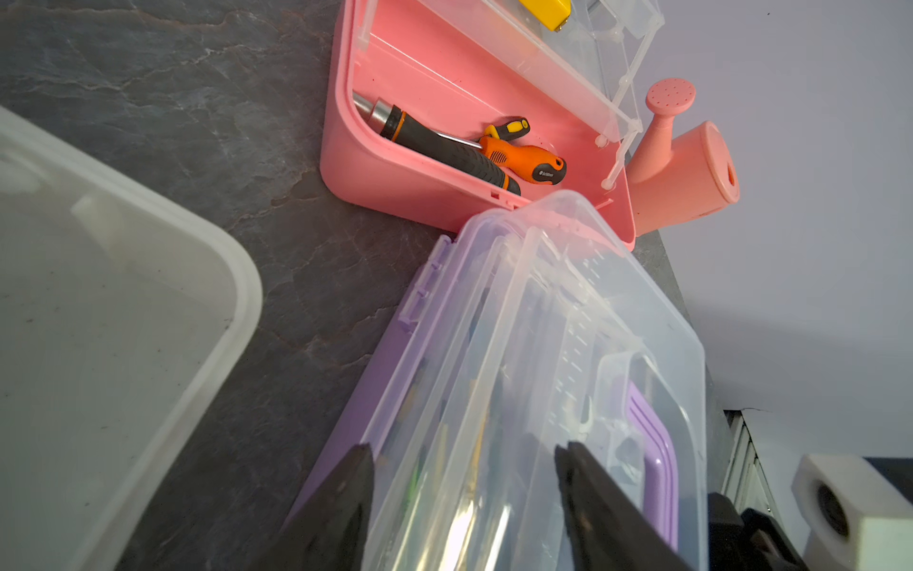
How distant is the pink toolbox at (395, 189) from the gripper fingertips? A rough figure will do. Estimated at 139 mm.
How distant is the white toolbox at (124, 322) from the gripper fingertips? A rough figure will do. Estimated at 150 mm.
